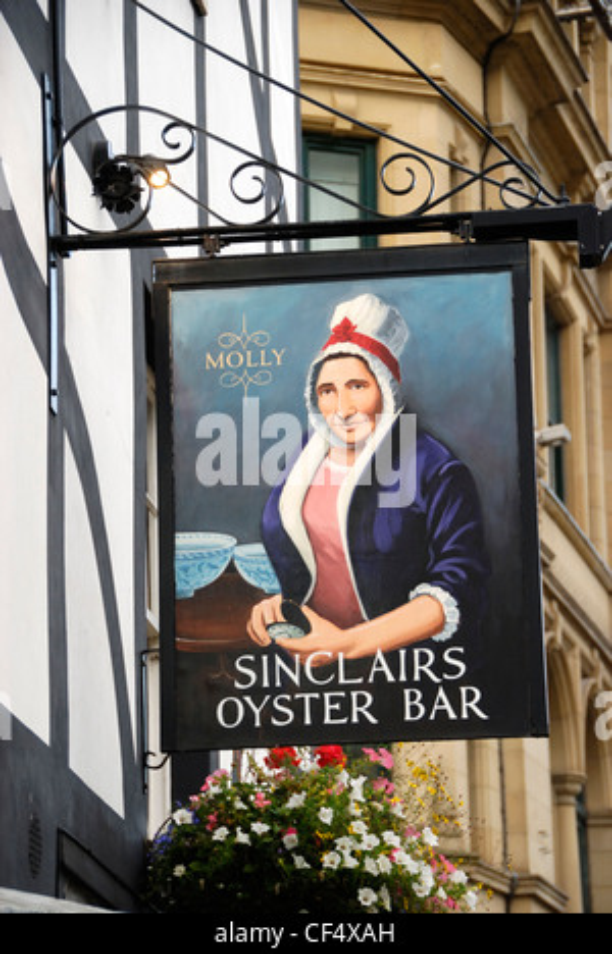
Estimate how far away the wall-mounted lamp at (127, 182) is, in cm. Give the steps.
Edge pixels: (91, 179), (170, 179)
Physical size ≈ 31.0 cm
Apparent size = 170 - 91 = 79 px
Focal length ≈ 2630 px
Depth = focal length · physical size / apparent size = 2630 · 31.0 / 79 = 1032.0 cm
